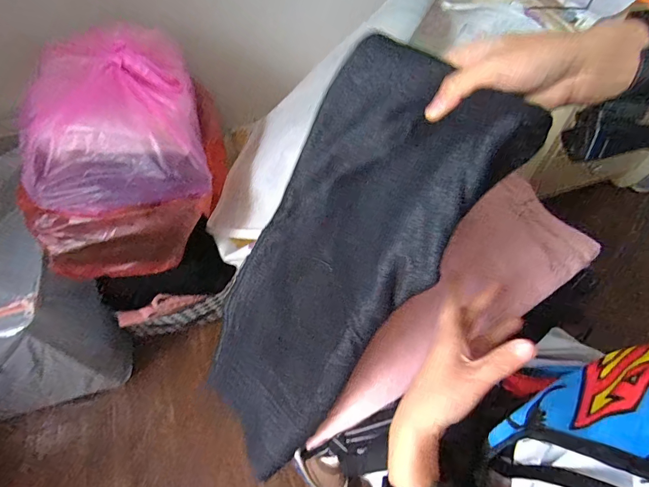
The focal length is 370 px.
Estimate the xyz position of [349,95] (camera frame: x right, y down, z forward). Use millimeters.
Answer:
(21, -122, 313)

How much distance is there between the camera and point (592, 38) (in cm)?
25.1

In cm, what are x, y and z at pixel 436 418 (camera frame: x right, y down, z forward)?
(8.8, 13.8, 29.2)

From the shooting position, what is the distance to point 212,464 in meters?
0.720

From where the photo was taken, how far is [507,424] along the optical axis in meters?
0.319

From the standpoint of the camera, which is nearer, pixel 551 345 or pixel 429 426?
pixel 429 426

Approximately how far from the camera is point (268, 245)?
0.393 m

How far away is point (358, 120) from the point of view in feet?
1.030

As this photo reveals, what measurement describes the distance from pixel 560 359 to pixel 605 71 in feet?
1.096

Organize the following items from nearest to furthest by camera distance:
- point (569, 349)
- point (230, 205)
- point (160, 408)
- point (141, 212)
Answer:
point (569, 349) < point (141, 212) < point (230, 205) < point (160, 408)

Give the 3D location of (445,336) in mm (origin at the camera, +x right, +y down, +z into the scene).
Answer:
(106, 81, 323)

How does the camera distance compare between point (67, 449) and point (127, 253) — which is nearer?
point (127, 253)

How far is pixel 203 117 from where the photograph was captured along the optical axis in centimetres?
76.2

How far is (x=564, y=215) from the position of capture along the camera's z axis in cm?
50.1

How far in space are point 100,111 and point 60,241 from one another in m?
0.191

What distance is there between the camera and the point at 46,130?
20.30 inches

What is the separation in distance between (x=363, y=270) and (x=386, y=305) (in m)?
0.032

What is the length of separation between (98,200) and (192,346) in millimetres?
410

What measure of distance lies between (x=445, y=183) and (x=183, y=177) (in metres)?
0.443

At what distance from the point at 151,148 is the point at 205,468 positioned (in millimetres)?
601

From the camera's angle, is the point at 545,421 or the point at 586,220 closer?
the point at 545,421

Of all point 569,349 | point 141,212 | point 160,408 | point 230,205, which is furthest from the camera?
point 160,408

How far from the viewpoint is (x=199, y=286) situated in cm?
68.7
